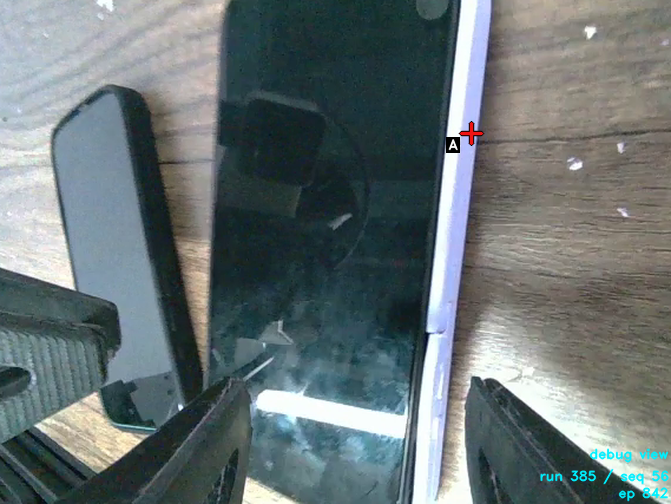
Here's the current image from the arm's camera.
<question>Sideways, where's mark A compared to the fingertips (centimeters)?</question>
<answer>2.5 centimetres right</answer>
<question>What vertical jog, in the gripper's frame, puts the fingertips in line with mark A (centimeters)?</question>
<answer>4.9 centimetres up</answer>
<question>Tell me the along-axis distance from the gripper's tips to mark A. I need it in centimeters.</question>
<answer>3.1 centimetres</answer>
